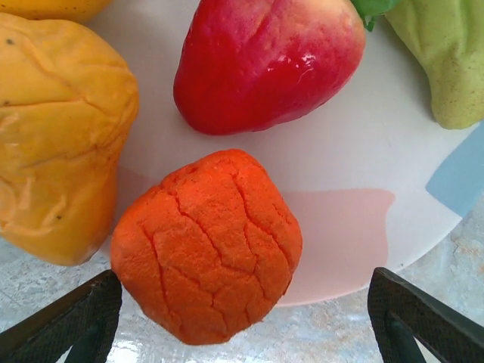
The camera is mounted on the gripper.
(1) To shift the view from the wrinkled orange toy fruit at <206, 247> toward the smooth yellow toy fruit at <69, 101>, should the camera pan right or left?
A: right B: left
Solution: B: left
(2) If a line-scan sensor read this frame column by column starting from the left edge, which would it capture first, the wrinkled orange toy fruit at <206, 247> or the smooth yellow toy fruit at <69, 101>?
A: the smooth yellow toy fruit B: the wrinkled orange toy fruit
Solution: A: the smooth yellow toy fruit
